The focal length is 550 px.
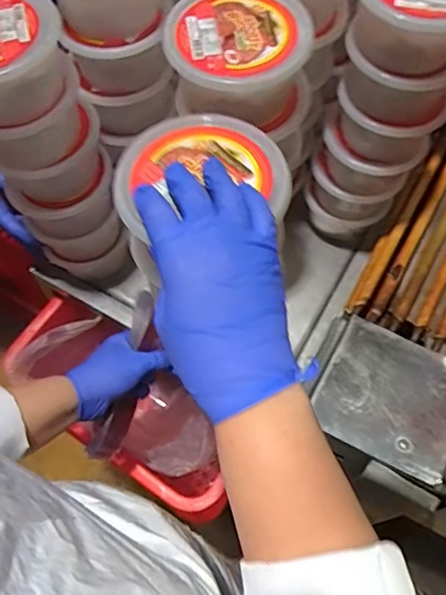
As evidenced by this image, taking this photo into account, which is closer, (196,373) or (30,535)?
(30,535)

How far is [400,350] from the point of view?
0.62 m

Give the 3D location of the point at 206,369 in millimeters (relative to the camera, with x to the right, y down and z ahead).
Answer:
(-9, 39, 303)

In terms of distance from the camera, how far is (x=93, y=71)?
0.54 metres

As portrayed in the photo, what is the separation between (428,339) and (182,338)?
0.42 metres

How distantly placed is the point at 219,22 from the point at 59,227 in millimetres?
293

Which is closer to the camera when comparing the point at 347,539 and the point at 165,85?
the point at 347,539

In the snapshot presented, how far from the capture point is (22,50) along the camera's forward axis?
0.43 m

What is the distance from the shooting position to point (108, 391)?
1.908ft

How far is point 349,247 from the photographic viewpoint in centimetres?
78.5

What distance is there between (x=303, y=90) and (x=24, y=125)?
0.820 ft

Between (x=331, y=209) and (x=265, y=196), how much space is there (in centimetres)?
37.7

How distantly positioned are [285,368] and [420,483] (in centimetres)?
31.8

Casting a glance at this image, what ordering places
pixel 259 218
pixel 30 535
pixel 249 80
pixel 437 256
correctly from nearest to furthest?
1. pixel 30 535
2. pixel 259 218
3. pixel 249 80
4. pixel 437 256

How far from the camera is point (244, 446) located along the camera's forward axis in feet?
0.99

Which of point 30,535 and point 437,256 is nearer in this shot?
point 30,535

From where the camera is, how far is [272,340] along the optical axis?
31.4 centimetres

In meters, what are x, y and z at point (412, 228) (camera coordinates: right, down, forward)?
(0.244, -0.089, 0.707)

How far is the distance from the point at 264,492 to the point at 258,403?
4.7cm

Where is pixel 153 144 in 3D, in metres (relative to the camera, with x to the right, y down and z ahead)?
(-0.050, -0.110, 0.388)

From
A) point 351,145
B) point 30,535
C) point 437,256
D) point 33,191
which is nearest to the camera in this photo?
point 30,535

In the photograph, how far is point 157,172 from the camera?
37.8 centimetres

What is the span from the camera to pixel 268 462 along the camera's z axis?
0.30m
